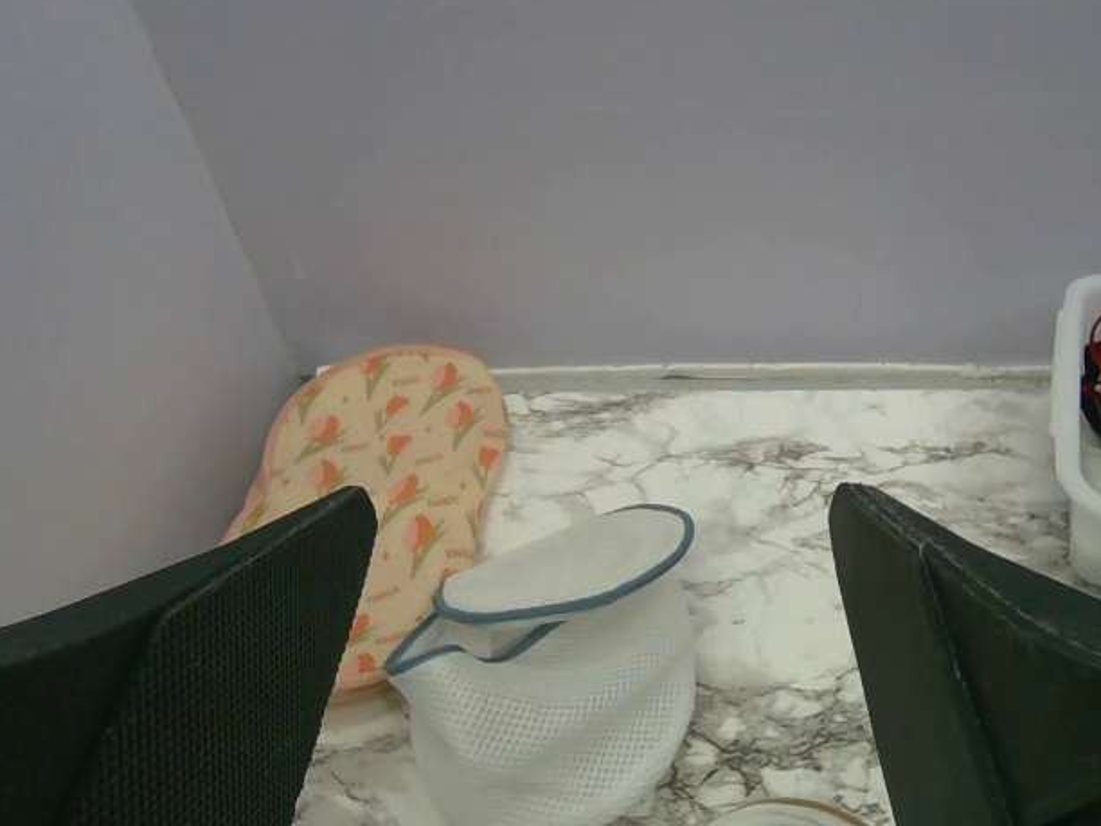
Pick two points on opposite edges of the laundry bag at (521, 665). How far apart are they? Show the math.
True size ~ 16.8 cm
Edge pixels: (385, 665), (693, 665)
Apparent size = 693 - 385 = 308 px
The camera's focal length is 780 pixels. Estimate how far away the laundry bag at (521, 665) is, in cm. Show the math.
Depth = focal length * true size / apparent size = 780 * 16.8 / 308 = 42.5 cm
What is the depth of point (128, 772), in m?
0.076
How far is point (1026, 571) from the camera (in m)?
0.099
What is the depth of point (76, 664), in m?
0.069
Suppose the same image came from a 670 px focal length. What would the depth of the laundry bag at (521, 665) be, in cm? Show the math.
Depth = focal length * true size / apparent size = 670 * 16.8 / 308 = 36.5 cm
